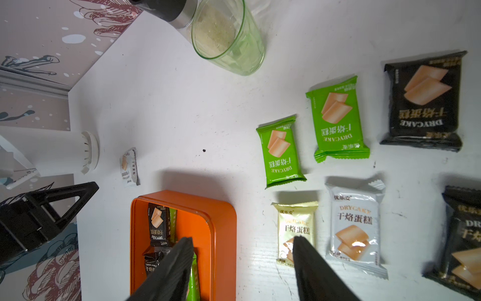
Which way must you shift to be aligned with the glossy green packet seen at x=336, y=118: left or right?
A. right
B. left
Answer: A.
Fingertips to the black cookie packet seen at x=425, y=80, what's the distance?
A. 20.4 centimetres
B. 32.8 centimetres
C. 52.7 centimetres
Answer: A.
how far is the hand from the paler packet seen at x=354, y=248 at the finger tips
A. 7.7 centimetres
B. 14.9 centimetres
C. 4.0 centimetres
Answer: B.
In the hand cam, gripper up or down to aim squarely at the glossy green packet seen at x=336, y=118?
A. up
B. down
Answer: A.
How far does the hand have to reach forward to get level with the glossy green packet seen at x=336, y=118?
A. 11.7 centimetres
B. 6.0 centimetres
Answer: A.
